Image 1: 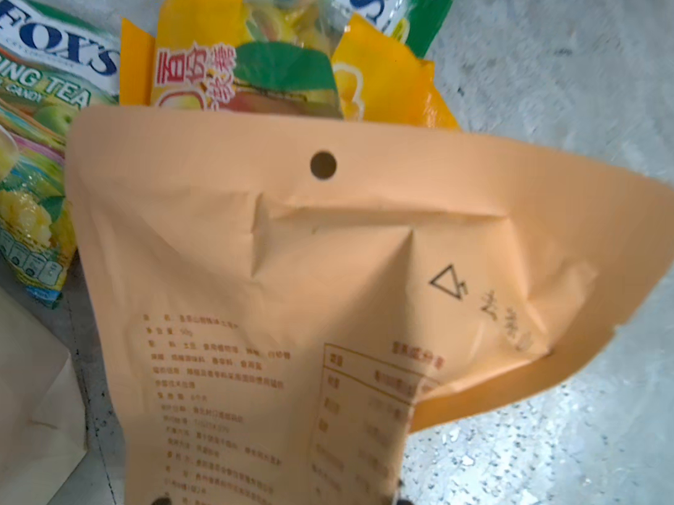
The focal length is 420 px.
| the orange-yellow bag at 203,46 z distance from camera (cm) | 17.5 |
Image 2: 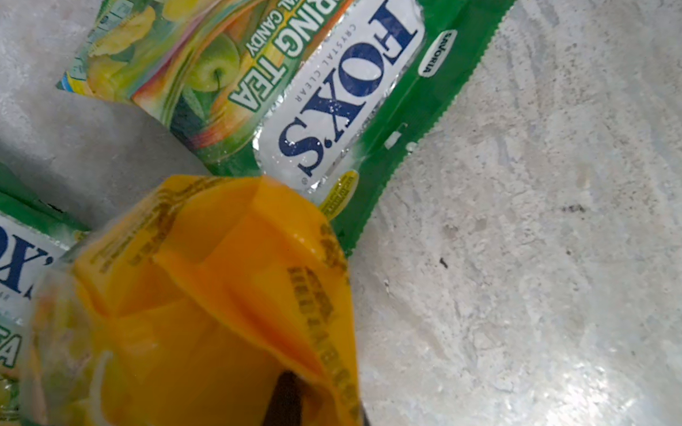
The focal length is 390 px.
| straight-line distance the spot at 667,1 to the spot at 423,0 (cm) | 11.3 |
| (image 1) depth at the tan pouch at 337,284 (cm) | 11.0 |
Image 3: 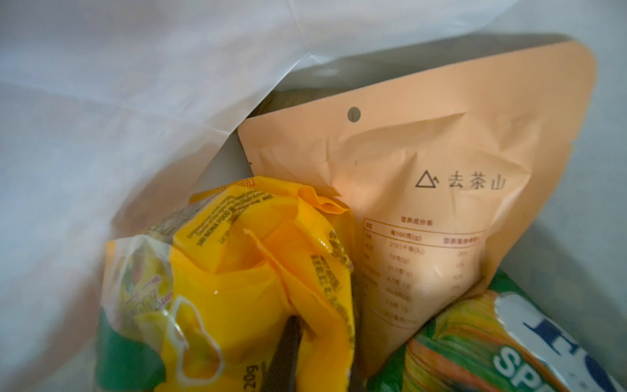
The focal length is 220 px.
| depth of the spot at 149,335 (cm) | 7.5 |
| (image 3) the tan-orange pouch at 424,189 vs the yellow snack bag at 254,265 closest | yellow snack bag |
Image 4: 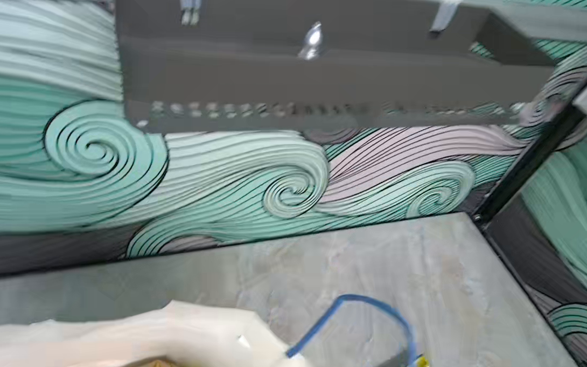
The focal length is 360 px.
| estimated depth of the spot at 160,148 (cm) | 48.2 |
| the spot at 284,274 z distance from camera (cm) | 60.2 |
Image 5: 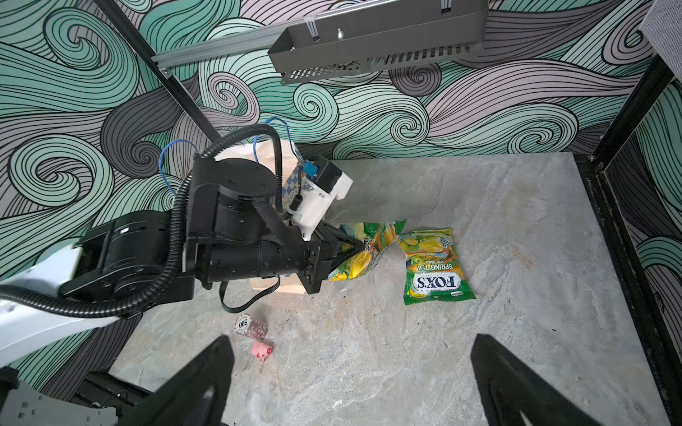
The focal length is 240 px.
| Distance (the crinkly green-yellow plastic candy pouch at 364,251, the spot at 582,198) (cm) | 54.7 |
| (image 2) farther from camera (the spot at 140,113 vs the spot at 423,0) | spot at 140,113 |
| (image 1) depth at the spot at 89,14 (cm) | 25.2 |
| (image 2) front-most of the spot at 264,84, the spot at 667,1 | spot at 264,84 |
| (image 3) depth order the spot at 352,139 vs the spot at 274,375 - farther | spot at 352,139 |
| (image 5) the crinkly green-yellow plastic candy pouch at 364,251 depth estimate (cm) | 37.4 |
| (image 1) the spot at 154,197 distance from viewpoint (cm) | 11.6 |
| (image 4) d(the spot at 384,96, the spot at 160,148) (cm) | 30.3 |
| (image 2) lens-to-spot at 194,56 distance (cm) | 14.0 |
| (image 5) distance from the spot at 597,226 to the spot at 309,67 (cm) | 67.2 |
